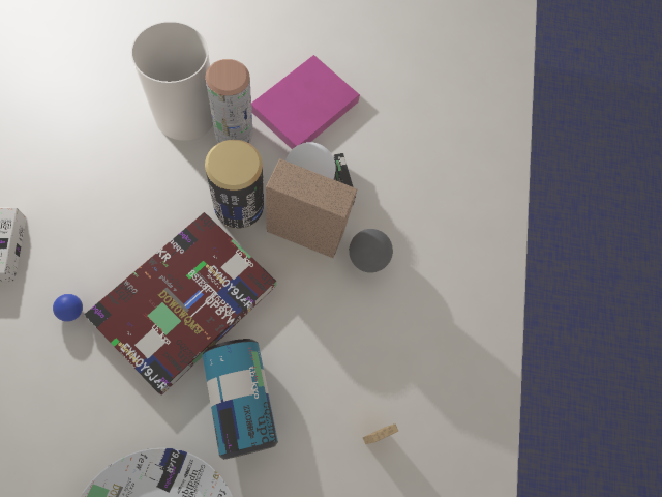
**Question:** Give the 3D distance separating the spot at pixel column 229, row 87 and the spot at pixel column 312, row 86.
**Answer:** 18 cm

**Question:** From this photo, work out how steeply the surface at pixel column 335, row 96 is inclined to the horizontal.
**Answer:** 0°

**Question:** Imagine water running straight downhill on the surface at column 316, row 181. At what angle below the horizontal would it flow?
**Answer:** 0°

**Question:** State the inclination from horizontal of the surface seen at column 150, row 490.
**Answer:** 0°

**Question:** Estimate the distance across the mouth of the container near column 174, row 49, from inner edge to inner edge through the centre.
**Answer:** 9 cm

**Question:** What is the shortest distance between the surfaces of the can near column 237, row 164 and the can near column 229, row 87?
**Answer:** 5 cm

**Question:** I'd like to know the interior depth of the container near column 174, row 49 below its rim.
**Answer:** 13 cm

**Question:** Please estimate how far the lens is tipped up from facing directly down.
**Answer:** 21°

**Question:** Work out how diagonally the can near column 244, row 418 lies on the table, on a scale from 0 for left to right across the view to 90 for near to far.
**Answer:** 76°

